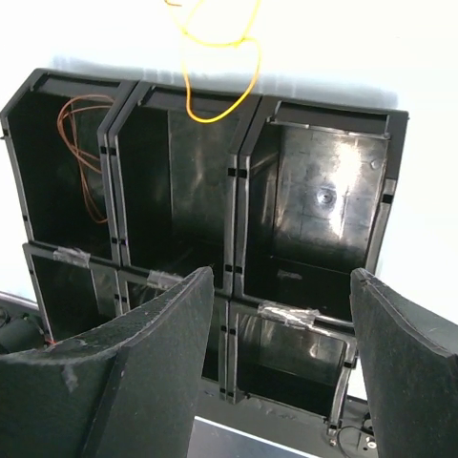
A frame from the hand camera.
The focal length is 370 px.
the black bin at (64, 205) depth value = 42.9 cm.
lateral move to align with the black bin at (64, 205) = 25.3 cm left.
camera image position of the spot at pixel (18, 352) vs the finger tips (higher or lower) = Lower.
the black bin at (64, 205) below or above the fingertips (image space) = Above.
